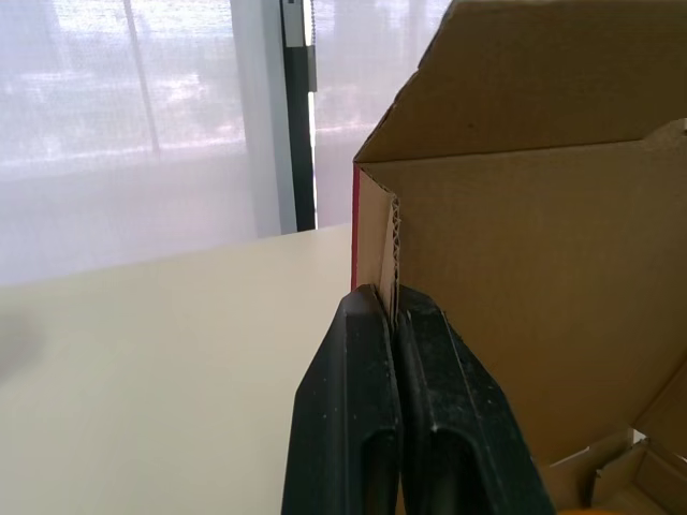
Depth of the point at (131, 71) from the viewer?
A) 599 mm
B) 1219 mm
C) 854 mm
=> A
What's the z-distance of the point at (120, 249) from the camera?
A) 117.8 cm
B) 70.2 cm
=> B
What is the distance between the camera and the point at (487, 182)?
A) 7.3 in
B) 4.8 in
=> B
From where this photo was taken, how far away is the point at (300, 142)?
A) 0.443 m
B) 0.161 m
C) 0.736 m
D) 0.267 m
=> C
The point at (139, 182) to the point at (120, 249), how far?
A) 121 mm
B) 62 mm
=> A
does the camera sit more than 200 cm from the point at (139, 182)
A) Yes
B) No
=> B
